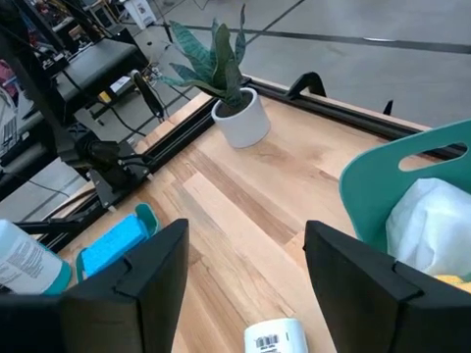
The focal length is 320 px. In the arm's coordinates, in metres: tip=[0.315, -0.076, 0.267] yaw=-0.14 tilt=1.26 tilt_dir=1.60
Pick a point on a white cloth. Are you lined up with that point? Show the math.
White cloth: pixel (445, 226)
Going straight down, the gripper lands: below the picture
Gap right in the picture ≈ 0.108 m
Gap up in the picture ≈ 0.112 m
Picture right, in the arm's axes = (cos(yaw), sin(yaw)) = (cos(-0.14), sin(-0.14)) = (0.990, -0.140)
Picture up, in the arm's axes = (-sin(yaw), cos(yaw)) = (0.140, 0.990)
Move = gap right * picture right + gap up * picture up = 0.108 * (0.990, -0.140) + 0.112 * (0.140, 0.990) = (0.123, 0.096) m
Goal = tip + move = (0.315, -0.076) + (0.123, 0.096) = (0.438, 0.020) m
Distance to move = sqrt(0.123^2 + 0.096^2) = 0.156 m
Lined up (within 0.02 m)? 0.156 >= 0.02, so no
